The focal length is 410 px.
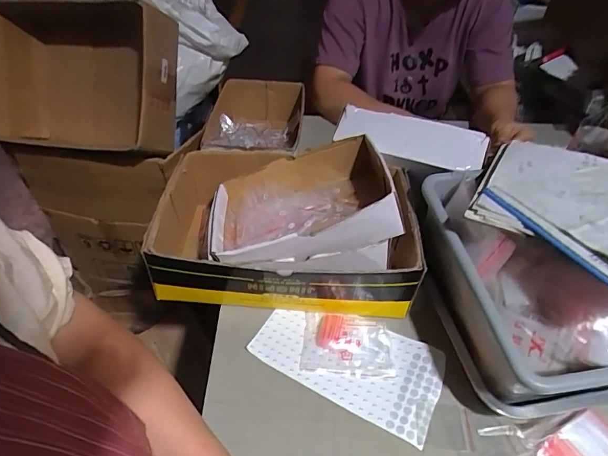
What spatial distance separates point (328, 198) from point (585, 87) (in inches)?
29.91

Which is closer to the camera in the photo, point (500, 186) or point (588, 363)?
point (588, 363)

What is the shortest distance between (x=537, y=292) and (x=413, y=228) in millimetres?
162

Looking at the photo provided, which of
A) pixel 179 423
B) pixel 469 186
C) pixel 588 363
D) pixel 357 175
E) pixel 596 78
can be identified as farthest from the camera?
pixel 596 78

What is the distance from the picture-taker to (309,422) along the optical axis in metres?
0.466

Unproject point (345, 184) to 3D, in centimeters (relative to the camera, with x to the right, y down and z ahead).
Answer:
(6.3, -6.7, 64.0)

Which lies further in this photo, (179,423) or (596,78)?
(596,78)

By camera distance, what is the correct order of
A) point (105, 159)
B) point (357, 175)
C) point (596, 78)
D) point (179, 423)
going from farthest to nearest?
1. point (596, 78)
2. point (105, 159)
3. point (357, 175)
4. point (179, 423)

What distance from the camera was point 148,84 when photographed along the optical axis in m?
0.686

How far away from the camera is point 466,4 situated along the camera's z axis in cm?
93.2

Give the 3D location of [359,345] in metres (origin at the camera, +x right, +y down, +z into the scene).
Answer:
(0.070, 0.150, 0.528)

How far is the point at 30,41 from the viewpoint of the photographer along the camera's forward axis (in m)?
0.790

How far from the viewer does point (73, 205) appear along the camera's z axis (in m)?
0.833

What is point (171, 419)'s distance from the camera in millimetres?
357

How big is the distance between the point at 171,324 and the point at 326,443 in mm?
638

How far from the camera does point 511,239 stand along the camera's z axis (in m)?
0.460

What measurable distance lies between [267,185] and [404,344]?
0.301m

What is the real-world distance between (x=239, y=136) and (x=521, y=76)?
0.787 meters

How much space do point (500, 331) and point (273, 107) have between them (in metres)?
0.653

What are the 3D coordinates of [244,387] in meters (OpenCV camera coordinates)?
(-0.071, 0.190, 0.491)

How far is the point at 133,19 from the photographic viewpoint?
0.693m

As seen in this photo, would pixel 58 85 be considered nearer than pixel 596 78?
Yes

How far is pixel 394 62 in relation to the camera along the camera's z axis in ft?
3.384
